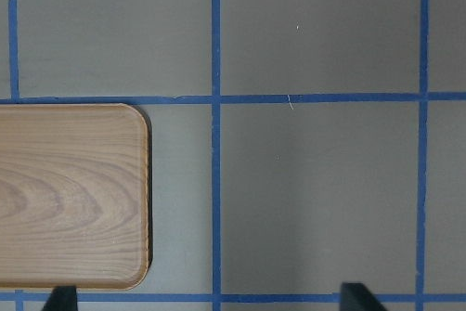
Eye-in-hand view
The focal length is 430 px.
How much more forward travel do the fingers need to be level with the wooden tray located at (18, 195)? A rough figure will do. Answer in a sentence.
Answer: The gripper's remaining advance to be level with the wooden tray located at (18, 195) is 36 cm.
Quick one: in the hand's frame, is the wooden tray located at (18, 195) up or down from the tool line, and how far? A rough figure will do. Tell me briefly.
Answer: Move the gripper 5 cm down.
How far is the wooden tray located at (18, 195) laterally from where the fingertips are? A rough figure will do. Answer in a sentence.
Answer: The left/right displacement of the wooden tray located at (18, 195) relative to the tool tip is 20 cm to the left.
